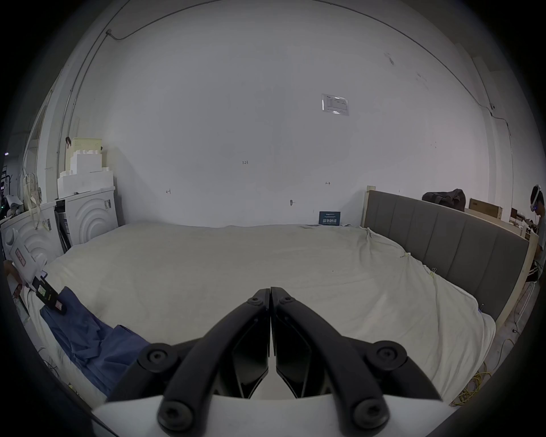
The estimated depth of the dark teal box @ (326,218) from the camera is one thousand two hundred twenty-four millimetres.
